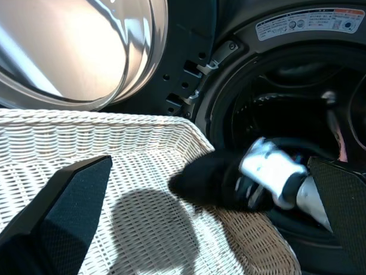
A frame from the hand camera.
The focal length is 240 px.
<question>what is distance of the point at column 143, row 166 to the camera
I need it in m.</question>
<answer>Estimated at 0.392 m.</answer>
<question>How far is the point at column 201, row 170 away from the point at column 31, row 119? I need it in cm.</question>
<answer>Around 23.3 cm.</answer>
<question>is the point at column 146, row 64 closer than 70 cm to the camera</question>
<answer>yep</answer>
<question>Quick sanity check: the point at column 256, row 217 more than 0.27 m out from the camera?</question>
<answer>yep</answer>
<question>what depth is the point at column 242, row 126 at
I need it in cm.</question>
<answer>Depth: 52.7 cm.</answer>
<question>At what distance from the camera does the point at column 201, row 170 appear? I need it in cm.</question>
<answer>The point at column 201, row 170 sits about 36.3 cm away.</answer>
